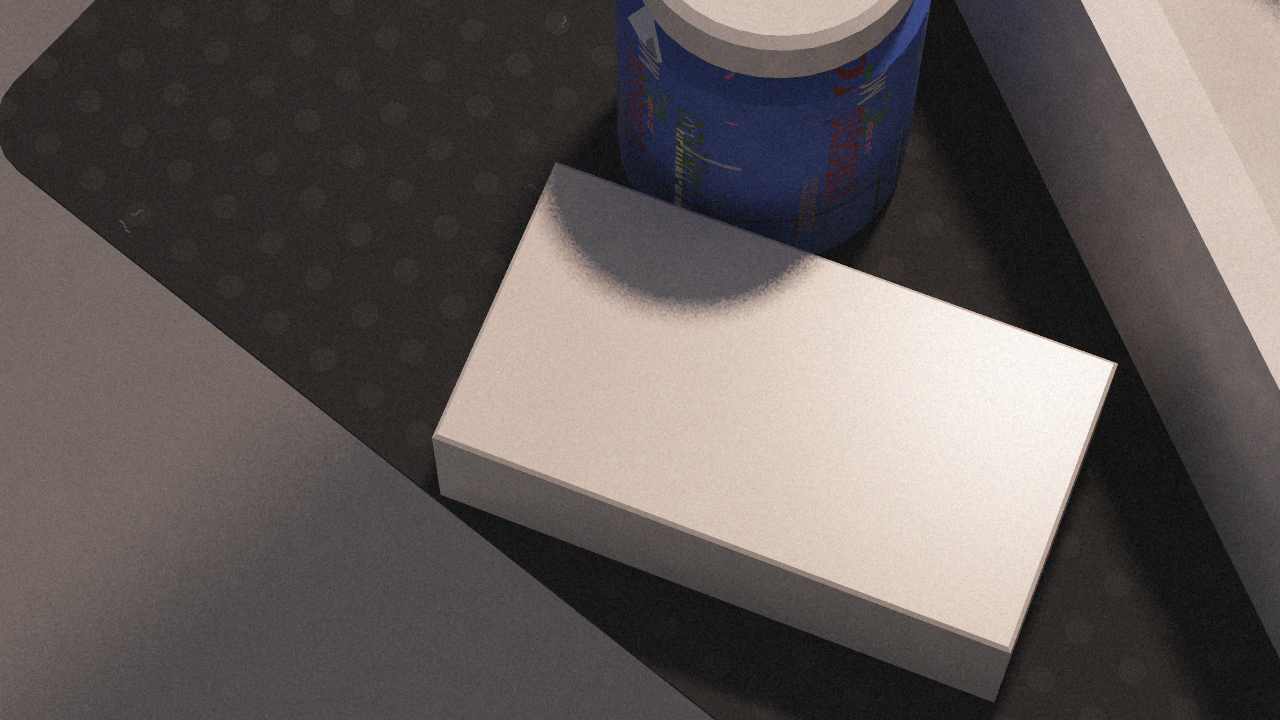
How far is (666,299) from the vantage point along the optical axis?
2.225 ft

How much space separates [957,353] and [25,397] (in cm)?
105.4

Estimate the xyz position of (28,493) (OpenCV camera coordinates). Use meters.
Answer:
(-0.292, 0.064, 1.646)

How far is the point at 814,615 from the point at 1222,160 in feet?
0.390

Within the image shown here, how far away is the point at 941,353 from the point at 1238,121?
0.324 feet

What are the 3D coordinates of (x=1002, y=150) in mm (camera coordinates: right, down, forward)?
(76, -44, 728)

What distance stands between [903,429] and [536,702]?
955mm

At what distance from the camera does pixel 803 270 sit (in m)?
0.680

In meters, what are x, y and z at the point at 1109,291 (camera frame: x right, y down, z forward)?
(0.096, -0.014, 0.708)

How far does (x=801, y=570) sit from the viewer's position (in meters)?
0.657

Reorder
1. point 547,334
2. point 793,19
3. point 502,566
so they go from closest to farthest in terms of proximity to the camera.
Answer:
1. point 793,19
2. point 547,334
3. point 502,566

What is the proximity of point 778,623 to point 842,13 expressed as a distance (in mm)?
130

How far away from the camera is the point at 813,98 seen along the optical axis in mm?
645

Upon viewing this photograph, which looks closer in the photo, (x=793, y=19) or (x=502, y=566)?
(x=793, y=19)

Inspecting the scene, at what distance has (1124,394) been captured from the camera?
0.707 meters

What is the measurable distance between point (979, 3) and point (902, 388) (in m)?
0.098

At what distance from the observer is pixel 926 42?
0.738 m

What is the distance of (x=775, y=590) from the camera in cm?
67.1

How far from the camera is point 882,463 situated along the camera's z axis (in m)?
0.665

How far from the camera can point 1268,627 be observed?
685mm

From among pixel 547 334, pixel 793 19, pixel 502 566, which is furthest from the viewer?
pixel 502 566

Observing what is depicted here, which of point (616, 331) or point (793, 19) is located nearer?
point (793, 19)

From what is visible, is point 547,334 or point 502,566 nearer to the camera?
point 547,334
